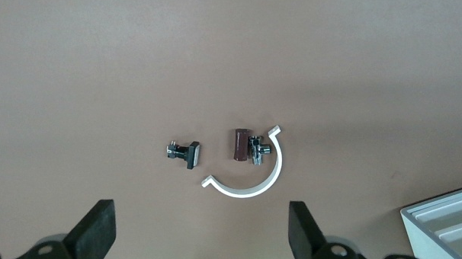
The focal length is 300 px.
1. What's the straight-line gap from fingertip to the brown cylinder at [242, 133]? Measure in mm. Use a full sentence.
The Euclidean distance from the gripper fingertips to the brown cylinder at [242, 133] is 427 mm.
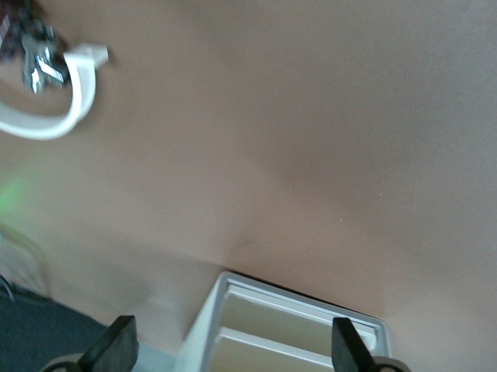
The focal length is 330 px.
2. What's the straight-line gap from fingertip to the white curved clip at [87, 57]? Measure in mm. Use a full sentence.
The Euclidean distance from the gripper fingertips to the white curved clip at [87, 57] is 247 mm.
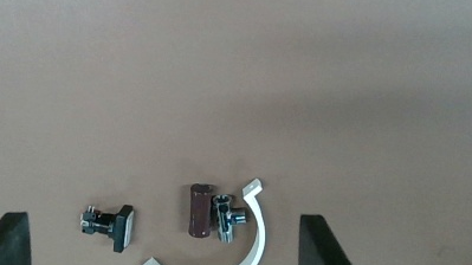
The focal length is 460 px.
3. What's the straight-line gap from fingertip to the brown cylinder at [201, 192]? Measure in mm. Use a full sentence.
The Euclidean distance from the gripper fingertips to the brown cylinder at [201, 192] is 419 mm.
